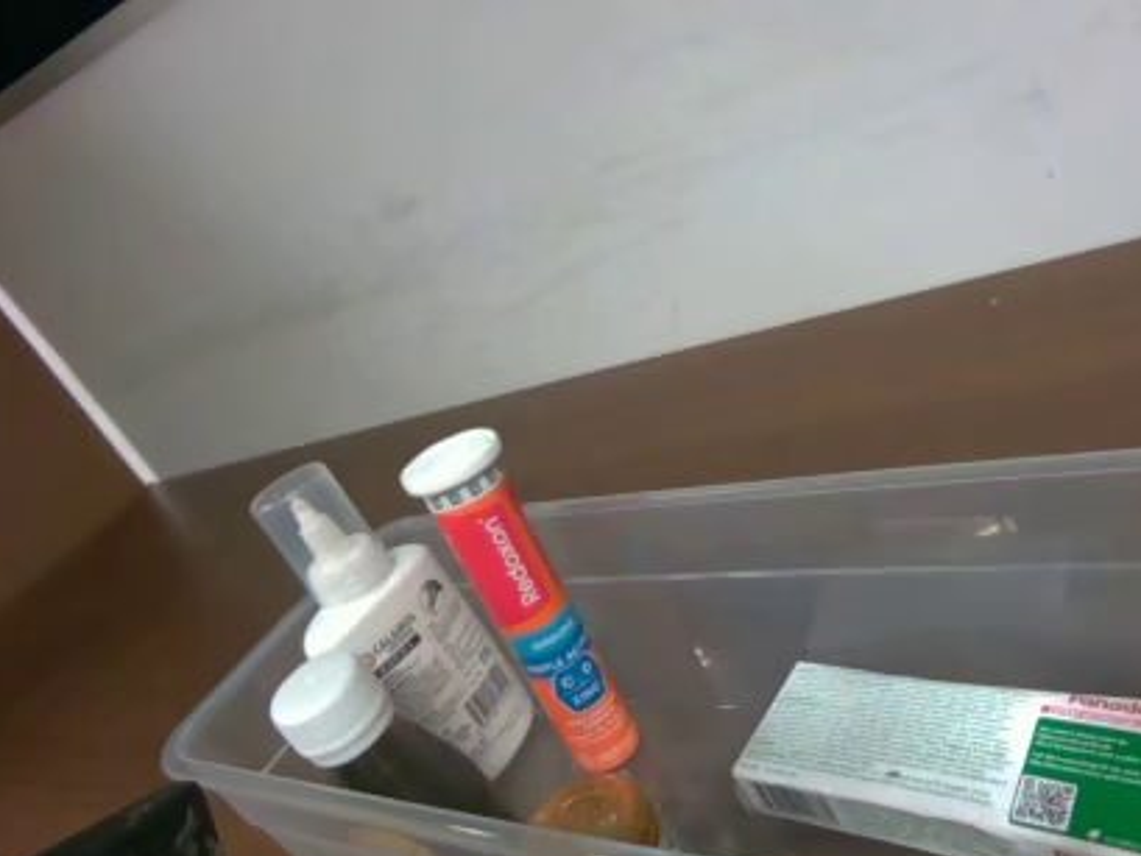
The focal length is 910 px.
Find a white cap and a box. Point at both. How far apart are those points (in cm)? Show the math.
White cap: at (330, 701), depth ≈ 25.8 cm
Box: at (1005, 779), depth ≈ 23.8 cm
Gap in the image plane ≈ 18.6 cm
Depth gap = 25.8 - 23.8 = 2.0 cm
Total distance = sqrt(gap in the image plane^2 + depth gap^2) = sqrt(18.6^2 + 2.0^2) = 18.7 cm
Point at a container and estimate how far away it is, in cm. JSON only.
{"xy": [1092, 572], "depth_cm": 25.2}
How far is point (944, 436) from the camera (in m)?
0.46
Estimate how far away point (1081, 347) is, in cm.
47.0
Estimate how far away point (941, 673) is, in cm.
30.6
